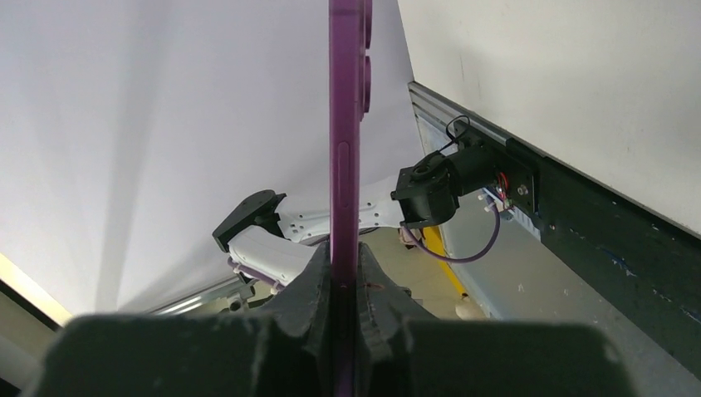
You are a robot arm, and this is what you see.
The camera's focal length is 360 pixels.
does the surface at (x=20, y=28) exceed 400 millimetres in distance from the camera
yes
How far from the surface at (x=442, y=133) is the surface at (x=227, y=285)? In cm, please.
About 62.0 centimetres.
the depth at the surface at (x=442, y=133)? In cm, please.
It's roughly 67.1 centimetres from the lens.
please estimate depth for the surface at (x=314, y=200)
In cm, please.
It's roughly 52.7 centimetres from the lens.
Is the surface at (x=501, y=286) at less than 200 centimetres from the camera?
yes
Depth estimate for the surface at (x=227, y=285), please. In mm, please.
The surface at (x=227, y=285) sits about 883 millimetres away.
